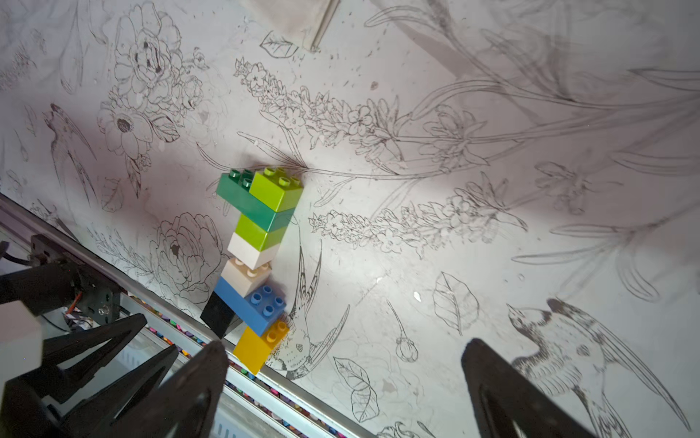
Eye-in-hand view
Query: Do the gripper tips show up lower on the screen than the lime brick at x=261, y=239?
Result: yes
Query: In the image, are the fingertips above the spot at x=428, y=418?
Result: yes
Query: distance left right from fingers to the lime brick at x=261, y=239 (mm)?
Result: left: 74 mm
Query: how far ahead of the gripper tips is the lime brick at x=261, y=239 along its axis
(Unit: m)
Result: 0.120 m
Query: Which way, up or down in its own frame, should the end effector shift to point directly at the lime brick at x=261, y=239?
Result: down
